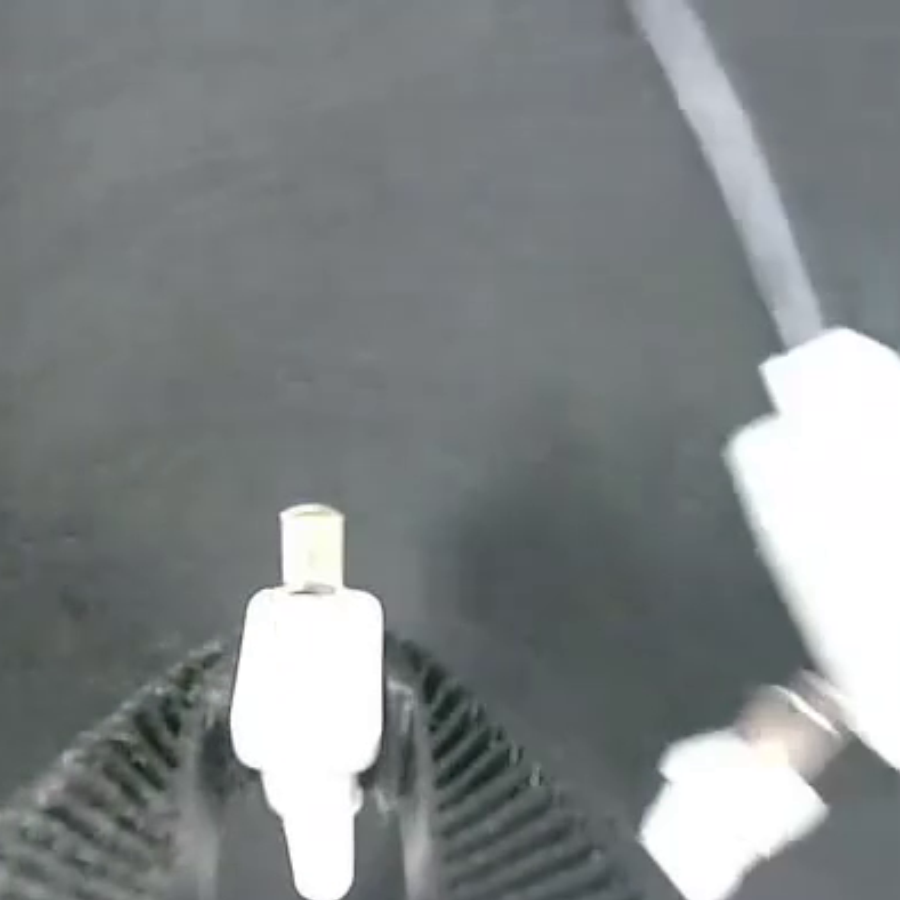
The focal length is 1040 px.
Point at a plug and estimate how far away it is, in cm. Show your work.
Position in the image: (307, 604)
Opposite edges: (235, 692), (384, 713)
Apparent span = sqrt((384 - 235)^2 + (713 - 692)^2) = 150 px
Real span: about 1.7 cm
Distance = focal length * real span / apparent span = 1040 * 1.7 / 150 = 11.8 cm
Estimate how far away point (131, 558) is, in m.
0.159
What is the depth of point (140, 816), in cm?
9.9
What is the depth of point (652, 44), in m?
0.138
